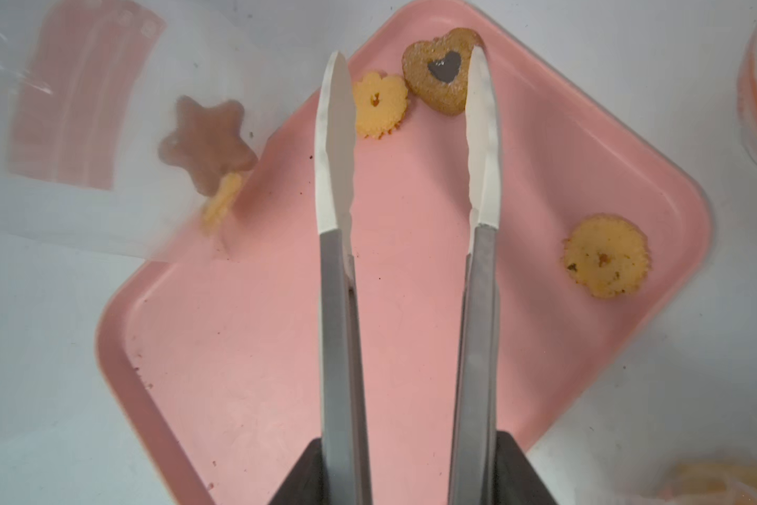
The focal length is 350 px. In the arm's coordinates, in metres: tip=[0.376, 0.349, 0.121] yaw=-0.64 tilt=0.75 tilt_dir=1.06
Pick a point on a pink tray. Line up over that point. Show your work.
Pink tray: at (402, 364)
Where the gripper would land: (413, 410)
Error right in the image ≈ -0.005 m
Error up in the image ≈ 0.022 m
Image right, in the arm's axes = (cos(yaw), sin(yaw)) = (cos(-0.64), sin(-0.64)) = (0.802, -0.597)
Image up, in the arm's axes = (-sin(yaw), cos(yaw)) = (0.597, 0.802)
Move = error right × image right + error up × image up = -0.005 × (0.802, -0.597) + 0.022 × (0.597, 0.802) = (0.009, 0.021) m
Target = tip + move = (0.376, 0.349) + (0.009, 0.021) = (0.385, 0.370) m
Length of the move = √(0.009² + 0.021²) = 0.023 m
Lined up before moving (within 0.02 m)? 0.023 ≥ 0.02, so no
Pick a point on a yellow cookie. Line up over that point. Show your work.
Yellow cookie: at (223, 203)
Where the gripper would land: (413, 410)
Error right in the image ≈ -0.115 m
Error up in the image ≈ 0.110 m
Image right, in the arm's axes = (cos(yaw), sin(yaw)) = (cos(-0.64), sin(-0.64)) = (0.802, -0.597)
Image up, in the arm's axes = (-sin(yaw), cos(yaw)) = (0.597, 0.802)
Move = error right × image right + error up × image up = -0.115 × (0.802, -0.597) + 0.110 × (0.597, 0.802) = (-0.027, 0.157) m
Target = tip + move = (0.376, 0.349) + (-0.027, 0.157) = (0.349, 0.506) m
Length of the move = √((-0.027)² + 0.157²) = 0.159 m
Lined up before moving (within 0.02 m)? 0.159 ≥ 0.02, so no
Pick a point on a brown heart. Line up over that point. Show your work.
Brown heart: at (441, 71)
Where the gripper would land: (413, 410)
Error right in the image ≈ 0.020 m
Error up in the image ≈ 0.189 m
Image right, in the arm's axes = (cos(yaw), sin(yaw)) = (cos(-0.64), sin(-0.64)) = (0.802, -0.597)
Image up, in the arm's axes = (-sin(yaw), cos(yaw)) = (0.597, 0.802)
Move = error right × image right + error up × image up = 0.020 × (0.802, -0.597) + 0.189 × (0.597, 0.802) = (0.129, 0.140) m
Target = tip + move = (0.376, 0.349) + (0.129, 0.140) = (0.505, 0.489) m
Length of the move = √(0.129² + 0.140²) = 0.190 m
Lined up before moving (within 0.02 m)? 0.190 ≥ 0.02, so no
